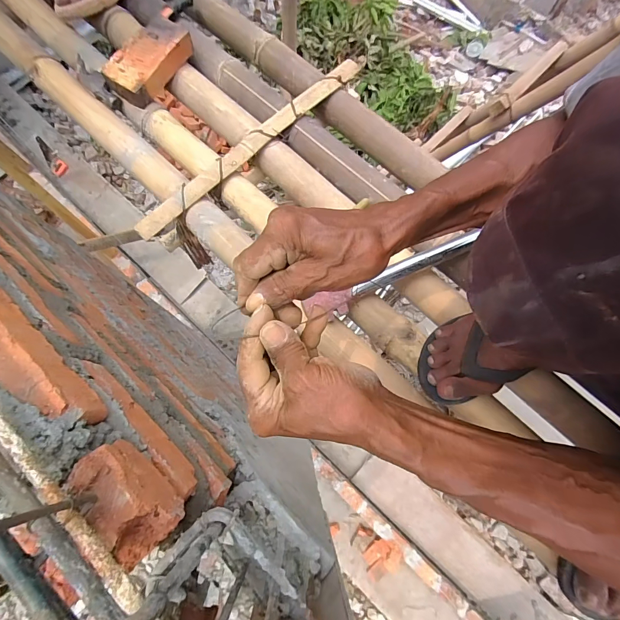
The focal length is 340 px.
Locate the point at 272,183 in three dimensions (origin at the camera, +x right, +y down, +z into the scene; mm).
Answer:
(-66, -223, 606)

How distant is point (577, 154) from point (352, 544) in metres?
2.79

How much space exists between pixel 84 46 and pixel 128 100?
0.19 meters

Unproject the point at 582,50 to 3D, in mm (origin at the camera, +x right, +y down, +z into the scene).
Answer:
(955, -909, 1208)

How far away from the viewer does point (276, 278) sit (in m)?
0.25

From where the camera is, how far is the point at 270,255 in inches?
9.32

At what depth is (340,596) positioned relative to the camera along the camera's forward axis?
1.170 feet

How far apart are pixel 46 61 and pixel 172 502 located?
827 millimetres

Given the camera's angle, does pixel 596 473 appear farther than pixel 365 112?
No

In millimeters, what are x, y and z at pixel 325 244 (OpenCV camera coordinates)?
(10, -44, 231)

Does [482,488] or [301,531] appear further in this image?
[301,531]

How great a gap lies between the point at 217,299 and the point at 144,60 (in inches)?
90.67

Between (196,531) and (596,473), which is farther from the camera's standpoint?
(196,531)

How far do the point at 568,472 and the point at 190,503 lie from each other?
0.992 feet

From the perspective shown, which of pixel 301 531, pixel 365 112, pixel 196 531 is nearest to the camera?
pixel 196 531

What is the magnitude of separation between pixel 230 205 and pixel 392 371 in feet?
1.25

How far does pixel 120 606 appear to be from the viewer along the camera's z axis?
0.18 m

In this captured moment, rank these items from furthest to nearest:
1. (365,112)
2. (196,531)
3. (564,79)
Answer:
(564,79) → (365,112) → (196,531)

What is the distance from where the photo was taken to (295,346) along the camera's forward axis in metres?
0.25

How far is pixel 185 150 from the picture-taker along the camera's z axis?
1.996 ft

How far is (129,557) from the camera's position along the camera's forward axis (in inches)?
9.76

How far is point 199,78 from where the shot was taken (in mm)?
644

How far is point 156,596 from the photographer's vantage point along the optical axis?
17.6 centimetres
